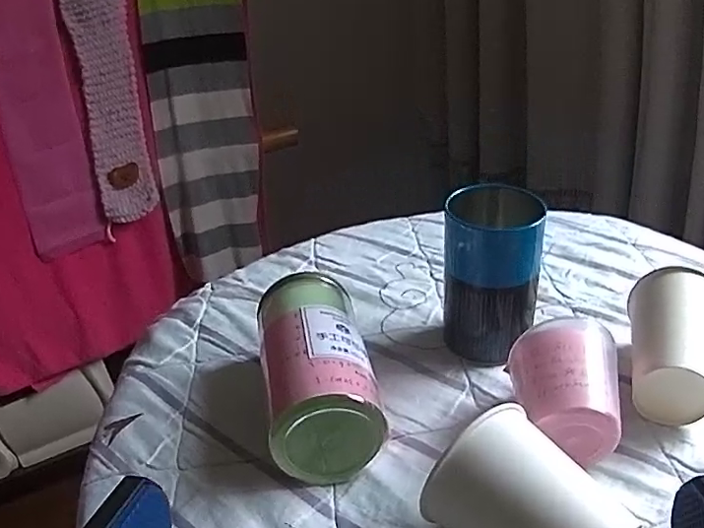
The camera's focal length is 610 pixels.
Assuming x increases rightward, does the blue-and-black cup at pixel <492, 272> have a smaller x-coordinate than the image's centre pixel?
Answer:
no
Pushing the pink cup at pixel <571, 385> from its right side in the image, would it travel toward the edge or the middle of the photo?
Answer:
the middle
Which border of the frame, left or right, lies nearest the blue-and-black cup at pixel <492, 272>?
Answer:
right
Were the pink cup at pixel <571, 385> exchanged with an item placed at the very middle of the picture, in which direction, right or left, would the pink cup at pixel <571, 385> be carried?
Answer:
left
